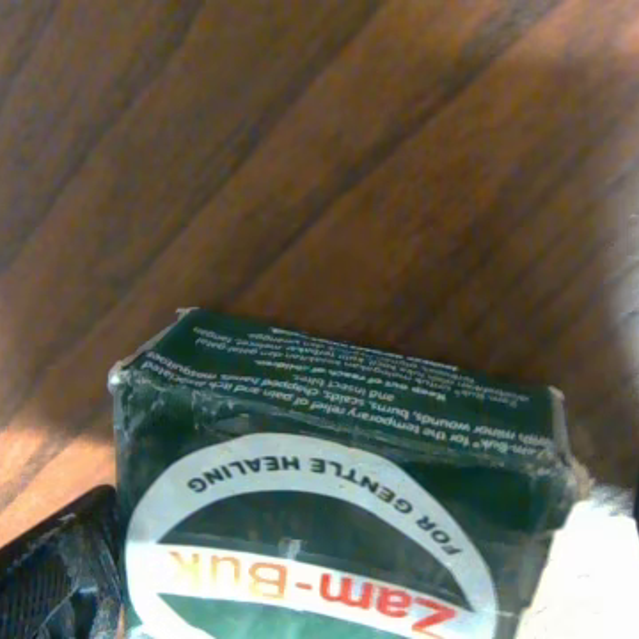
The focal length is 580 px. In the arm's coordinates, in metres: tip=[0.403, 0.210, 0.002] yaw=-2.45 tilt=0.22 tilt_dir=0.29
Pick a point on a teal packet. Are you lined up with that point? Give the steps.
Teal packet: at (347, 480)
Going straight down, the gripper lands at: (369, 528)
Gap right in the image ≈ 0.000 m
Gap up in the image ≈ 0.019 m
Image right, in the arm's axes = (cos(yaw), sin(yaw)) = (cos(-2.45), sin(-2.45)) = (-0.770, -0.638)
Image up, in the arm's axes = (-sin(yaw), cos(yaw)) = (0.638, -0.770)
Move = gap right × image right + gap up × image up = 0.000 × (-0.770, -0.638) + 0.019 × (0.638, -0.770) = (0.012, -0.015) m
Goal = tip + move = (0.403, 0.210) + (0.012, -0.015) = (0.415, 0.195) m
Distance to move = √(0.012² + (-0.015)²) = 0.019 m
Lined up (within 0.02 m)? 0.019 < 0.02, so yes
